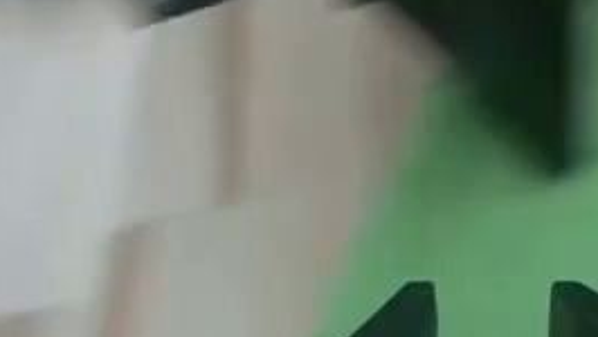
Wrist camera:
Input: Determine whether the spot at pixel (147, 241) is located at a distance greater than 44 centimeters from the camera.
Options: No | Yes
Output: No
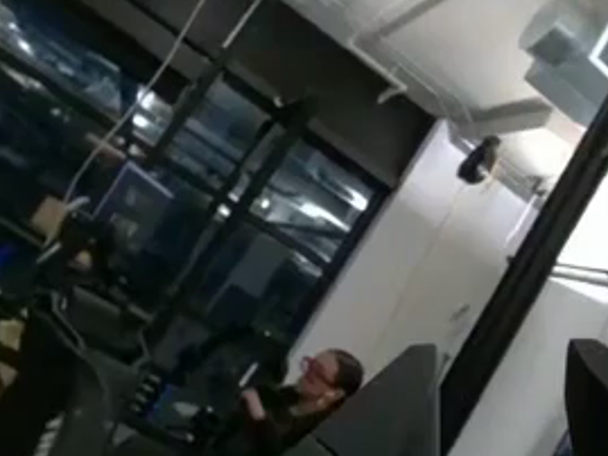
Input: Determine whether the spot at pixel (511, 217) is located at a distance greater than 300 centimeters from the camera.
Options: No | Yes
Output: Yes
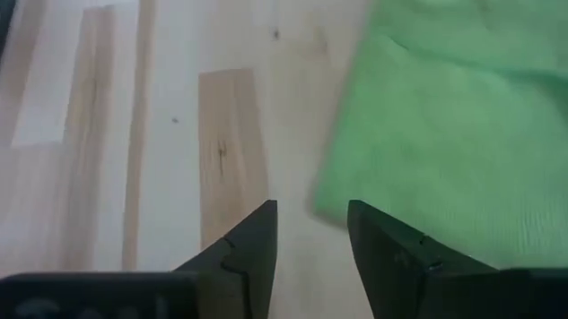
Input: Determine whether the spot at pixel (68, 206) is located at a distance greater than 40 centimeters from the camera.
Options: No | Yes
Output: No
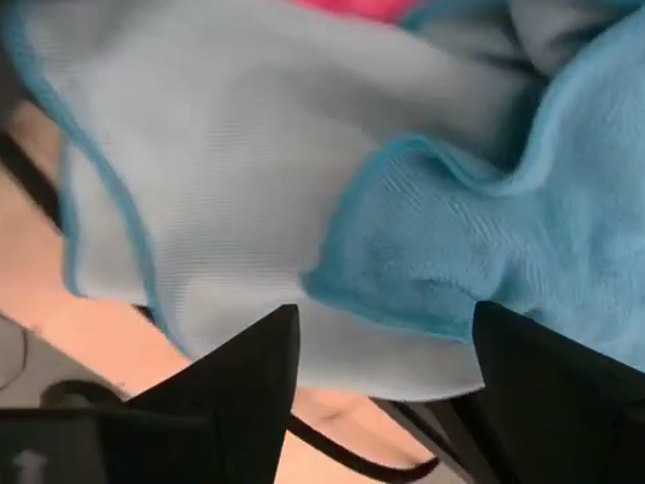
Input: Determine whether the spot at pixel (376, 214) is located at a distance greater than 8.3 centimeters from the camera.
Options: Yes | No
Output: Yes
